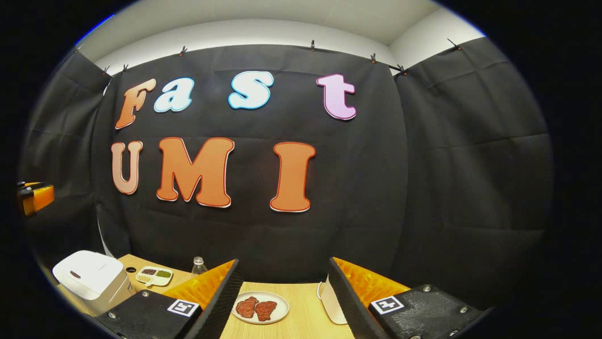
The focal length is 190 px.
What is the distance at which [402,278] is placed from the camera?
24.14 inches

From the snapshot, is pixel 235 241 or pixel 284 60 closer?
pixel 235 241

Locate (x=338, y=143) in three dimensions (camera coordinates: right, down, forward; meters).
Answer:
(0.159, -0.127, 0.751)

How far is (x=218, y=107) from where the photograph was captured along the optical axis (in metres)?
0.679

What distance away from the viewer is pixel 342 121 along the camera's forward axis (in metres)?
0.767

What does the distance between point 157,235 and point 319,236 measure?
736 millimetres

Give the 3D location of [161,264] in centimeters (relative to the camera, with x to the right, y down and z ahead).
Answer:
(-66.7, 51.7, 56.8)

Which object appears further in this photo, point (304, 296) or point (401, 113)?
point (401, 113)

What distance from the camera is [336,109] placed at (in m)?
0.767

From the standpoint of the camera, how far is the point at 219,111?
2.227ft

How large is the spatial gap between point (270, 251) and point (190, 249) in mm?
361

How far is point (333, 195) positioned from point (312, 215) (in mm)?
123

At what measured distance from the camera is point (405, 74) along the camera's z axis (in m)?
0.820

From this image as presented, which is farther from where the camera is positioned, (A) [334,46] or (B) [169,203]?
(A) [334,46]

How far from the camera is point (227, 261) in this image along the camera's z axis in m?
0.637

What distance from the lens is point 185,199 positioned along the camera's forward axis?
2.048 feet

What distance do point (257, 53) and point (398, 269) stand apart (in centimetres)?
139.3

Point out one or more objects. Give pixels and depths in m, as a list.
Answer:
- plate (260, 308): 0.416 m
- small bottle (198, 266): 0.408 m
